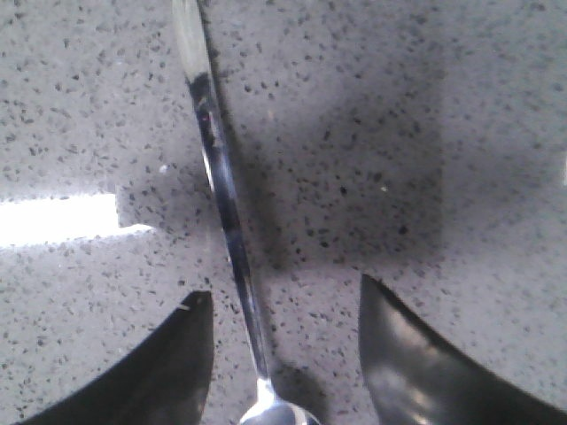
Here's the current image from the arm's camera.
| camera range to the spot at (205, 396) | 0.096 m |
| the spot at (376, 216) observed depth | 0.159 m |
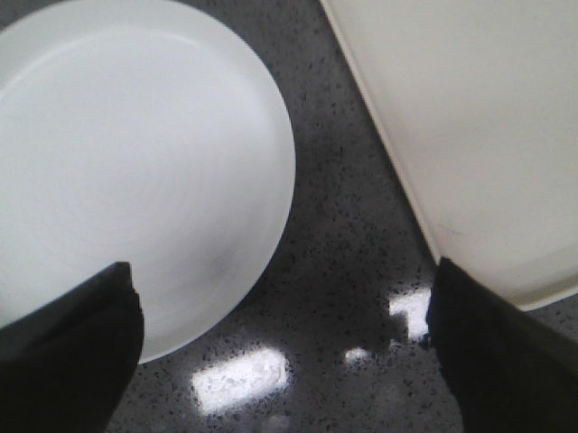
| camera range to the spot at (310, 358) | 0.209 m |
| the spot at (233, 168) observed depth | 0.224 m |
